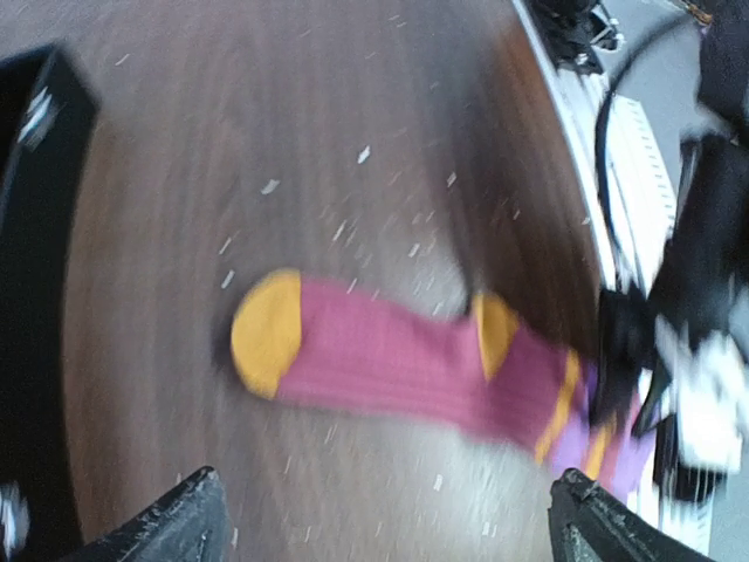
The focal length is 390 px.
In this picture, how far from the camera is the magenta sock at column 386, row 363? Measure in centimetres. Roughly 23.3 cm.
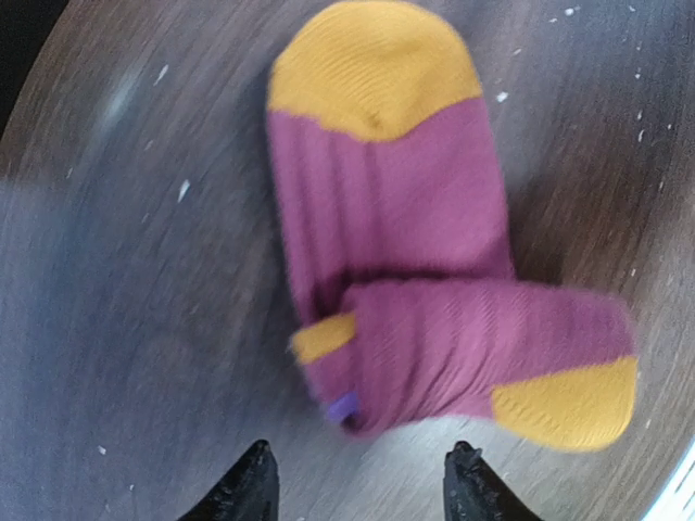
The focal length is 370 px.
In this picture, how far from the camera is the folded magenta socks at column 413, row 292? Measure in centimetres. Roughly 9.2 cm.
